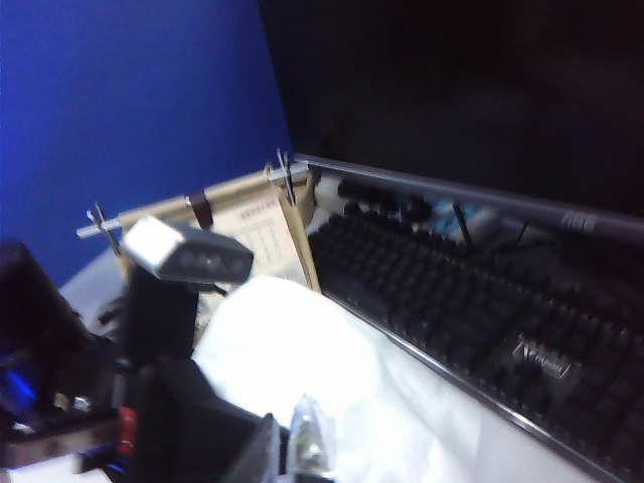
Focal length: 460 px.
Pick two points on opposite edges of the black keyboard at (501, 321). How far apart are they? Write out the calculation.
Physical span ≈ 12.6 cm
Endpoints: (459, 385), (533, 274)
Apparent span = √((533 - 459)² + (385 - 274)²) = 133 px
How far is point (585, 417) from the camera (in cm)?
32.3
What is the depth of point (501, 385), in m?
0.365
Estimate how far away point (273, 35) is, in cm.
44.8
